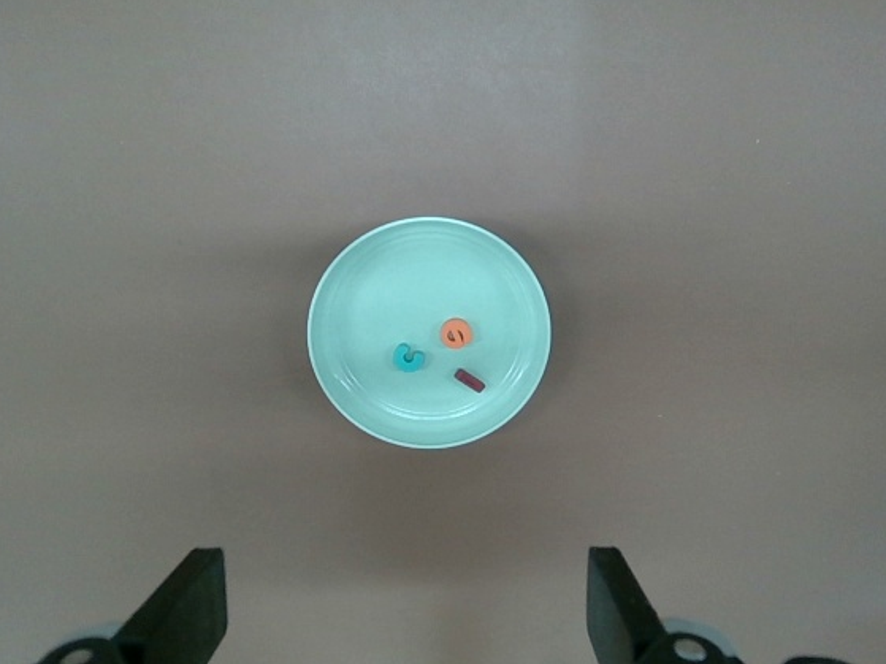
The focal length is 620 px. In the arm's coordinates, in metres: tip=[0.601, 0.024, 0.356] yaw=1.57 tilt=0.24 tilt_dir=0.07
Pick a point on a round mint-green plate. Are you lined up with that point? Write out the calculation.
Round mint-green plate: pixel (412, 274)
Going straight down, the gripper lands at: (426, 265)
Offset right in the image ≈ -0.011 m
Offset up in the image ≈ -0.008 m
Image right, in the arm's axes = (cos(yaw), sin(yaw)) = (cos(1.57), sin(1.57)) = (0.001, 1.000)
Image up, in the arm's axes = (-sin(yaw), cos(yaw)) = (-1.000, 0.001)
Move = offset right * image right + offset up * image up = -0.011 * (0.001, 1.000) + (-0.008) * (-1.000, 0.001) = (0.008, -0.011) m
Target = tip + move = (0.601, 0.024) + (0.008, -0.011) = (0.609, 0.013) m
Length of the move = sqrt(0.008^2 + (-0.011)^2) = 0.014 m
Lined up (within 0.02 m)? 0.014 < 0.02, so yes
